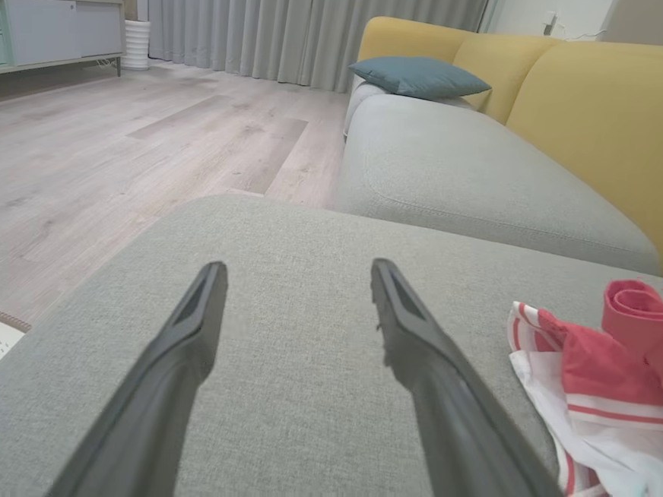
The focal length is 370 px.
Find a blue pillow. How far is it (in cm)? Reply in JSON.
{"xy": [409, 76], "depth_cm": 159.2}
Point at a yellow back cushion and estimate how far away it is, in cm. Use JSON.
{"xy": [656, 118], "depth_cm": 75.6}
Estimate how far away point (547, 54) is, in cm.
133.1
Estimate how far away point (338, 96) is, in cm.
335.9
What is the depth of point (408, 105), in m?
1.305
